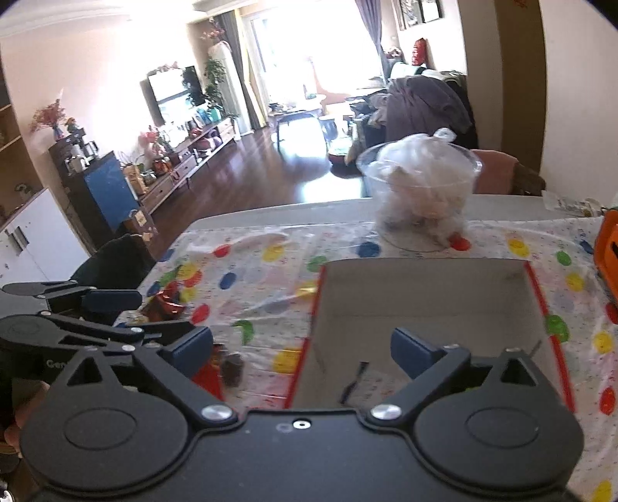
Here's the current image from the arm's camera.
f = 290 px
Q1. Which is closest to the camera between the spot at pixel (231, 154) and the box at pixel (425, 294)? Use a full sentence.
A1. From the camera's viewpoint, the closer of the spot at pixel (231, 154) and the box at pixel (425, 294) is the box at pixel (425, 294).

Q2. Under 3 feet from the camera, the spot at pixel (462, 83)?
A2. no

